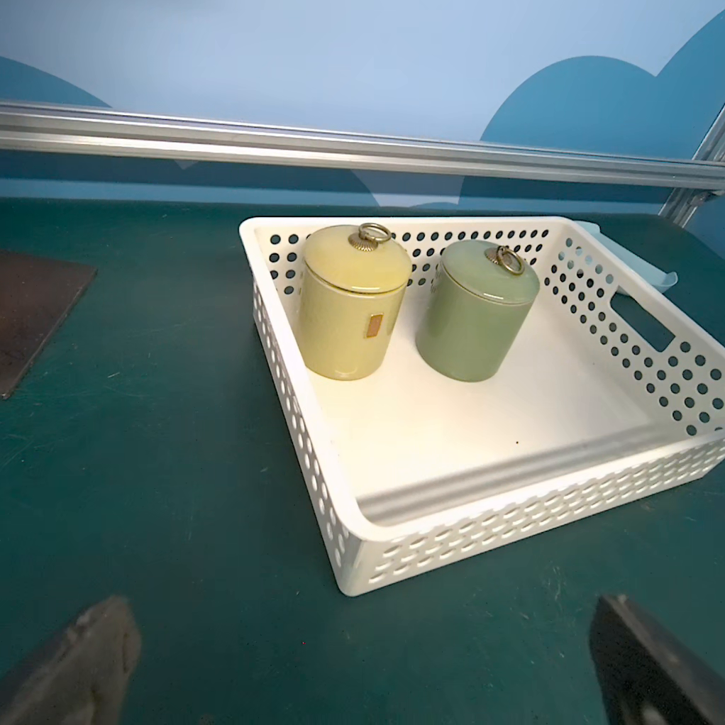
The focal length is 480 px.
Suppose someone at the camera is told the yellow canister at (357, 265) is leftward of the green canister at (484, 286). Were they told the truth?
Options: no | yes
Answer:
yes
If a flashlight at the green canister at (484, 286) were aimed straight at the yellow canister at (357, 265), which way across the photo would its beam point, right or left?
Options: right | left
Answer:
left
